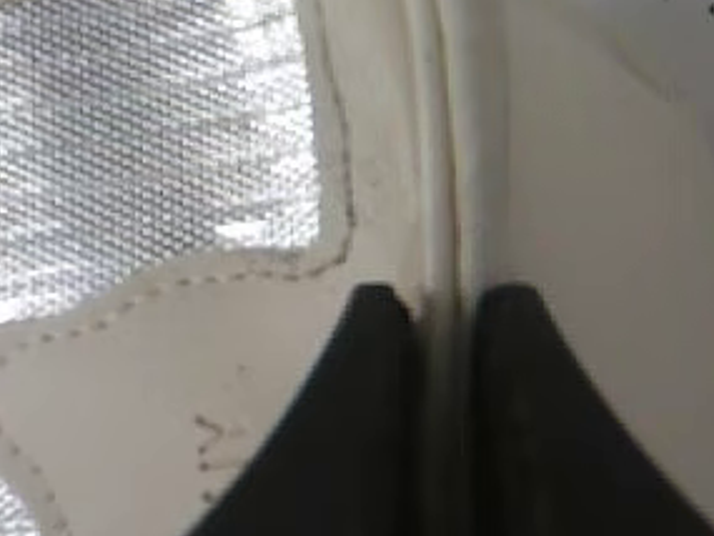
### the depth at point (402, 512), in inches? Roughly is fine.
4 in

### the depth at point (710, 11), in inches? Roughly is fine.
10 in

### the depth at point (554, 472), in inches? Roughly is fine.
3 in

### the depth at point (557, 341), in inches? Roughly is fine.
4 in

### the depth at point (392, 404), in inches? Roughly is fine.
4 in

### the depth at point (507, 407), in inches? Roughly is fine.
4 in

